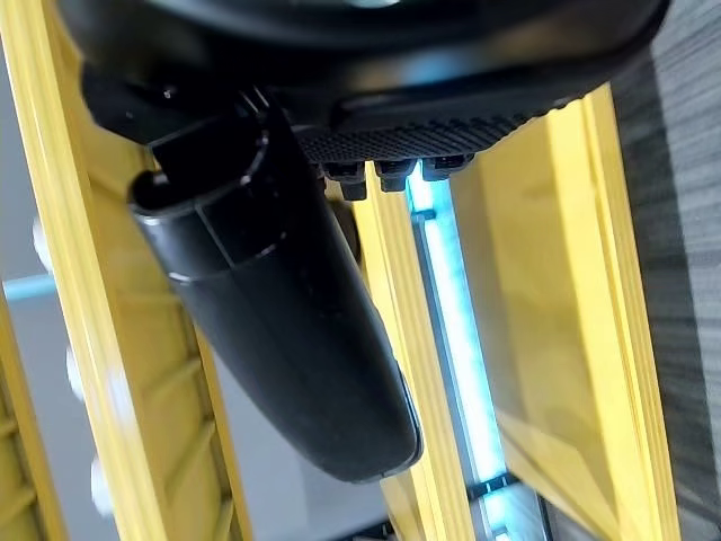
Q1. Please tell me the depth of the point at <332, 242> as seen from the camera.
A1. 66 mm.

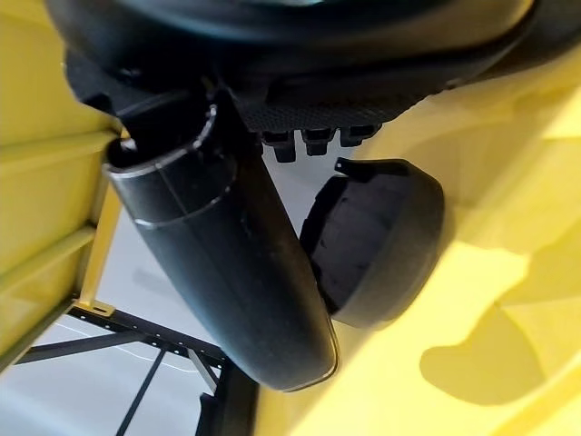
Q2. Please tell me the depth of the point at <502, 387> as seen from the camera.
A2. 125 mm.

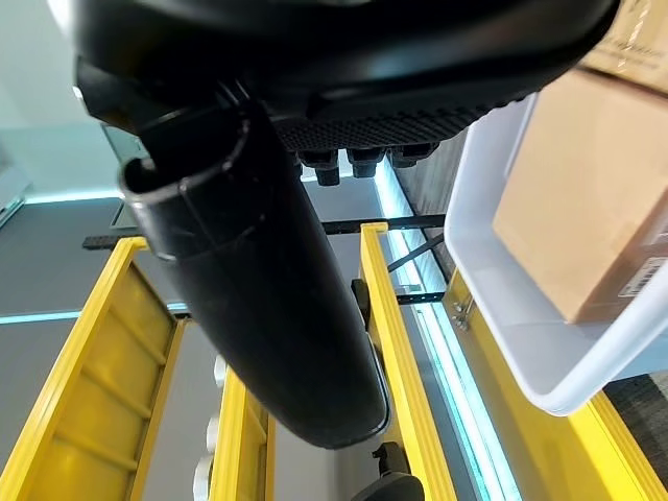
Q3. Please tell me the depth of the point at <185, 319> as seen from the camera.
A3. 1205 mm.

